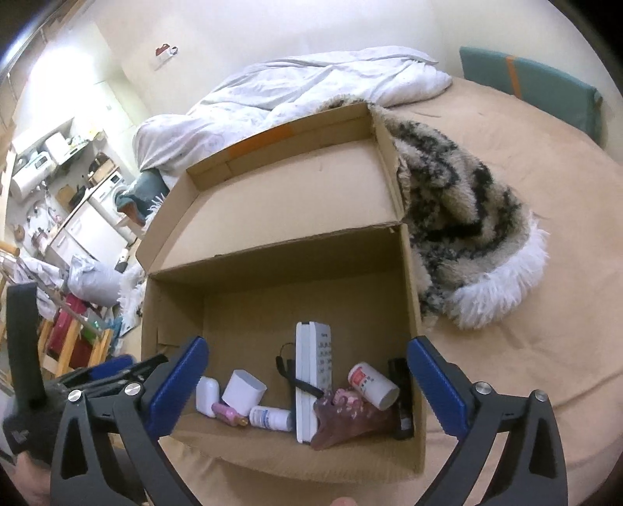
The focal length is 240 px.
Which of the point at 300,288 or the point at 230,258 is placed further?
the point at 300,288

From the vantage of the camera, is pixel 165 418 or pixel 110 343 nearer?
pixel 165 418

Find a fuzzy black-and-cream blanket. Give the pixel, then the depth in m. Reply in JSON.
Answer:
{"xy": [460, 218], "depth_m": 0.225}

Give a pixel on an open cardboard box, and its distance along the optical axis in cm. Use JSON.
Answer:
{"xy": [273, 280], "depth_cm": 27.0}

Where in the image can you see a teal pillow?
[537,86]

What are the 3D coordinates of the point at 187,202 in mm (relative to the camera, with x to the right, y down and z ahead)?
(-187, -104, 324)

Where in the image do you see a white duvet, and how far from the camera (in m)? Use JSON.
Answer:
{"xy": [312, 86], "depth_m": 0.829}

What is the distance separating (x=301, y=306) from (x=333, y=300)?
38mm

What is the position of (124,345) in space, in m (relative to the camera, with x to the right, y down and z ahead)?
(-1.218, 0.493, 1.165)

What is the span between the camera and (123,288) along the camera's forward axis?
1.328 feet

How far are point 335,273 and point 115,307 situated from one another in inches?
83.09

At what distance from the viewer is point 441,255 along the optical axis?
244mm

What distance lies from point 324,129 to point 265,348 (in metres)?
0.28

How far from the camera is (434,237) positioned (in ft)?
0.88

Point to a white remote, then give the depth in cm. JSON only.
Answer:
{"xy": [308, 374], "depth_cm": 20.2}

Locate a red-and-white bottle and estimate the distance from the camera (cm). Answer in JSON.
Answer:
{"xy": [372, 383], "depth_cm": 18.8}

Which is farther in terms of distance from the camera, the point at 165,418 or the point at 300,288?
the point at 300,288

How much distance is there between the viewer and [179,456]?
22.5cm

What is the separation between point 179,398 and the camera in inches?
2.91

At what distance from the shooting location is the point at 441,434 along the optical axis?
6.51 inches

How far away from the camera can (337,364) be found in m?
0.23

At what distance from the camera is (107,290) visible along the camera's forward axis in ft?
4.66

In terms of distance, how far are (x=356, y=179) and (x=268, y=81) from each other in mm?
1185
